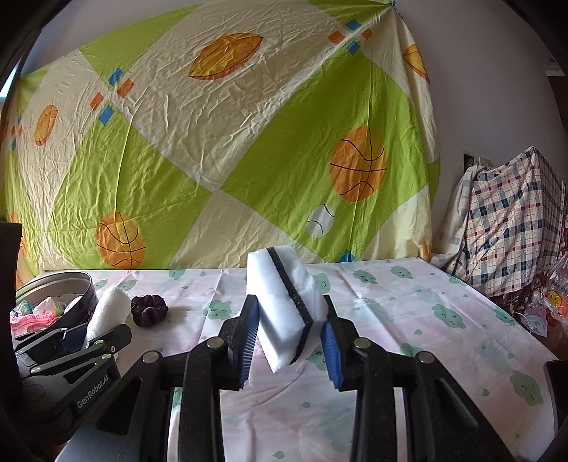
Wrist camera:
Prompt: I want the one farther from the camera, point (119, 183) or point (465, 250).
A) point (119, 183)
B) point (465, 250)
Response: B

Prompt: When you look at this photo, can you tell me which of the two, point (467, 224) or point (129, 170), is positioned farther away from the camera that took it?
A) point (467, 224)
B) point (129, 170)
Response: A

Prompt: At what distance from the camera does point (398, 246) appear?
A) 97 cm
B) 48 cm
C) 12 cm
D) 24 cm
Response: B

Prompt: So how far away from us is point (155, 266) in this picture?
A) 70 cm
B) 111 cm
C) 44 cm
D) 28 cm
Response: C

Prompt: Quick one: depth of point (327, 178)?
A) 42 cm
B) 60 cm
C) 84 cm
Response: A

